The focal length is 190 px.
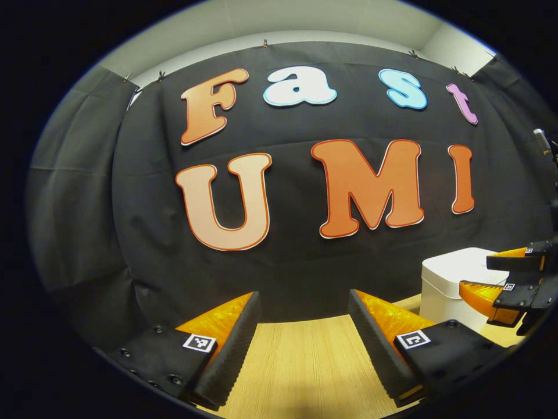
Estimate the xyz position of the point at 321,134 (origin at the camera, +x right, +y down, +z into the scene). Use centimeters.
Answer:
(11.3, -24.2, 47.6)

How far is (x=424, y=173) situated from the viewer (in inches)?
17.81

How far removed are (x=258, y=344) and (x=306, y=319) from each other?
7.55 inches

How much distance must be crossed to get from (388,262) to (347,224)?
0.203 meters

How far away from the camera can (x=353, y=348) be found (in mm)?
348

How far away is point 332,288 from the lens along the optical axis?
502 millimetres

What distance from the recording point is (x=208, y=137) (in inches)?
20.29

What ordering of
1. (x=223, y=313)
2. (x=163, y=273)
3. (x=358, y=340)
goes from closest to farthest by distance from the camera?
(x=223, y=313) < (x=358, y=340) < (x=163, y=273)

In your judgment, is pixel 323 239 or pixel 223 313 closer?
pixel 223 313

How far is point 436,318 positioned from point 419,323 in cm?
35.1

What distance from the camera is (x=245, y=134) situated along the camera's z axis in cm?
50.0

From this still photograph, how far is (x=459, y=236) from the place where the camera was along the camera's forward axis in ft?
1.452

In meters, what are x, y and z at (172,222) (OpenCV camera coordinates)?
(-0.354, 0.046, 0.546)

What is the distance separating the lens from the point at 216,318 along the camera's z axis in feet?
0.305

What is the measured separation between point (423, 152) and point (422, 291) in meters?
0.486

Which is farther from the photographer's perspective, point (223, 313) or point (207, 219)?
point (207, 219)

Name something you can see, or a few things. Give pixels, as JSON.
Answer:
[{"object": "pale wall", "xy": [279, 21]}, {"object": "separate black panel", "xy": [75, 192]}]

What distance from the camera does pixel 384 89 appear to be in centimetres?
44.3
